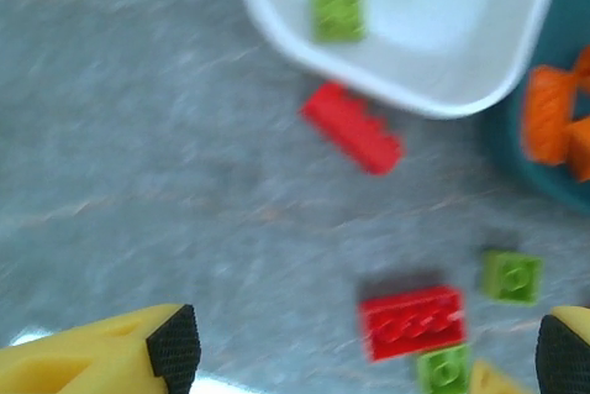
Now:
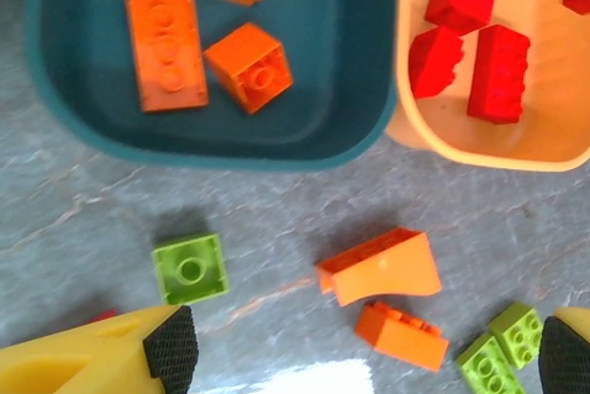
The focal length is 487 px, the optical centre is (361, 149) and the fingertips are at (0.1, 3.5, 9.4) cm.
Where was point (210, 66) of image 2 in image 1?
[570, 136]
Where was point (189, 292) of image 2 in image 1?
[505, 296]
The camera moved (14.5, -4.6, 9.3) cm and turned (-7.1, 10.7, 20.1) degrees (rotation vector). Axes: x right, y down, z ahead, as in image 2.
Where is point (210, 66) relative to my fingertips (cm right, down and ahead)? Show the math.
In image 1: (570, 136)
Lens distortion: small
Corrected for the turn = (570, 136) rotated by (7.1, -10.7, -20.1) degrees = (447, 25)
Shift in x = 447 − 210 = 237 px
Pixels from centre = 447 − 361 = 86 px
Depth = (focal length × move right − pixels from centre × move ahead) / shift = (487 × 14.5 − 86 × 9.3) / 237 = (7061.5 − 799.8) / 237 = 6261.7 / 237 = 26.4 cm
Right of the camera = (x − centre x) × depth / focal length = (210 − 361) × 26.4 / 487 = -8.2 cm
Down from the camera = (y − centre y) × depth / focal length = (66 − 149) × 26.4 / 487 = -4.5 cm
From the fingertips = (right, down, depth) − fingertips = (-8.2, -4.5, 26.4) − (0.1, 3.5, 9.4) = (-8.3, -8.0, 17.0) cm
Is that point where the fingertips would close? no
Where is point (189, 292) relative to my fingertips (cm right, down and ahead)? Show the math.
In image 1: (505, 296)
Lens distortion: small
Corrected for the turn = (505, 296) rotated by (7.1, -10.7, -20.1) degrees = (438, 190)
Shift in x = 438 − 189 = 249 px
Pixels from centre = 438 − 361 = 77 px
Depth = (focal length × move right − pixels from centre × move ahead) / shift = (487 × 14.5 − 77 × 9.3) / 249 = (7061.5 − 716.1) / 249 = 6345.4 / 249 = 25.5 cm
Right of the camera = (x − centre x) × depth / focal length = (189 − 361) × 25.5 / 487 = -9.0 cm
Down from the camera = (y − centre y) × depth / focal length = (292 − 149) × 25.5 / 487 = 7.5 cm
From the fingertips = (right, down, depth) − fingertips = (-9.0, 7.5, 25.5) − (0.1, 3.5, 9.4) = (-9.1, 4.0, 16.1) cm
Is that point where the fingertips would close? no
